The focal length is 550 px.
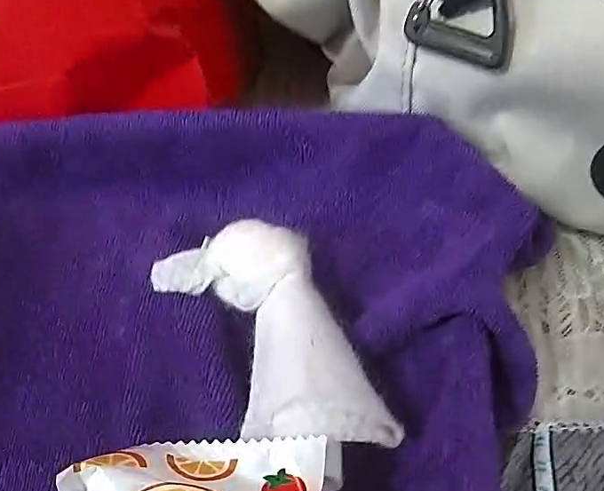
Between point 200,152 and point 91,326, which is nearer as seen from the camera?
point 91,326

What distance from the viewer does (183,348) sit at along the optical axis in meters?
0.156

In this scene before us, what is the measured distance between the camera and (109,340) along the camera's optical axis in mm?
161

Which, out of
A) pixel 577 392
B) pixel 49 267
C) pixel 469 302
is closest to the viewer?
pixel 469 302

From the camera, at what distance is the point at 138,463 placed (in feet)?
0.357

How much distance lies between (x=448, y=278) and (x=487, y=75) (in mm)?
69

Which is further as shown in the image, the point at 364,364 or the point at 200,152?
the point at 200,152

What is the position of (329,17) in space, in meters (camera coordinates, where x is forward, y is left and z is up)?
(0.187, -0.013, 0.083)

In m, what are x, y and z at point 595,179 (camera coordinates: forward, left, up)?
(0.169, -0.101, 0.028)

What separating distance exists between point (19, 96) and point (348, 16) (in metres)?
0.127

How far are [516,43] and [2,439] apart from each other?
200mm

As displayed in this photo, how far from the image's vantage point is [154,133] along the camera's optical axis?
0.187 meters

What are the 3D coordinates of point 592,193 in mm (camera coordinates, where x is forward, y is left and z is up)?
(173, -102, 24)

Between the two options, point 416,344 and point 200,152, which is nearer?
point 416,344

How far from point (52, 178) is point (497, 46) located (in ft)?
0.544

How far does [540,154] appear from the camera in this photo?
0.555ft

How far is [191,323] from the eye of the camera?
0.161m

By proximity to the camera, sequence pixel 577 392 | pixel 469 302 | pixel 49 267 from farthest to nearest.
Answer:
pixel 49 267, pixel 577 392, pixel 469 302

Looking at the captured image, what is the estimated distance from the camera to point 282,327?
14.2 centimetres

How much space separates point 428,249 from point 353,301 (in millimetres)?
26

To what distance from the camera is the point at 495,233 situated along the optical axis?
5.53 inches

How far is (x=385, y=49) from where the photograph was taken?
17.4cm

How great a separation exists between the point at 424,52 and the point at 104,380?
0.144 meters
